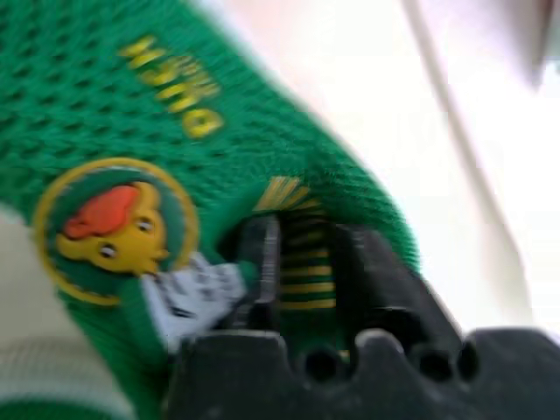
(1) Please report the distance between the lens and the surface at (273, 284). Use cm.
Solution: 6.8 cm
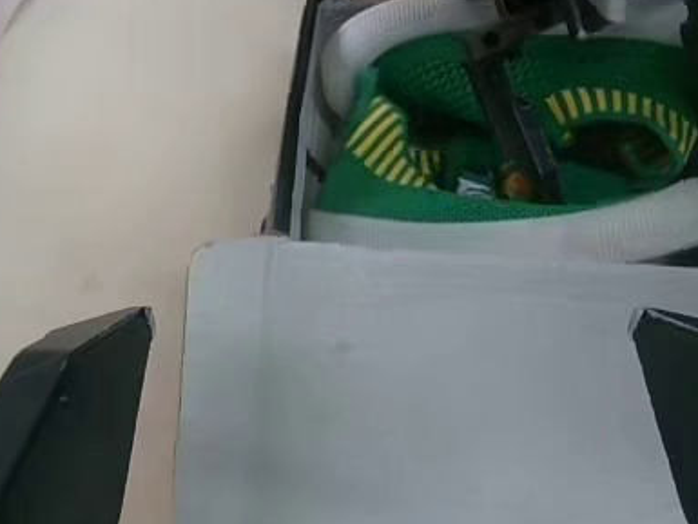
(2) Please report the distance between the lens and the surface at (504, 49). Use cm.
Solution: 26.8 cm
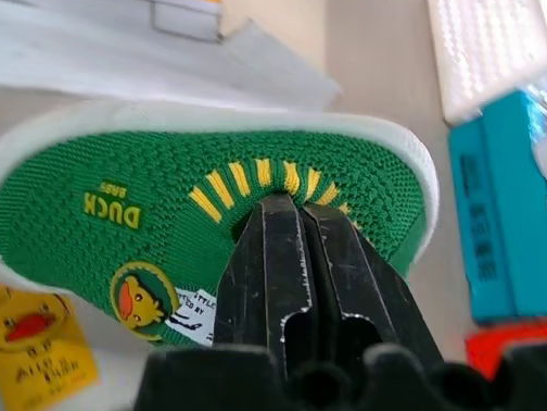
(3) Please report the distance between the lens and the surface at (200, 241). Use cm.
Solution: 11.4 cm
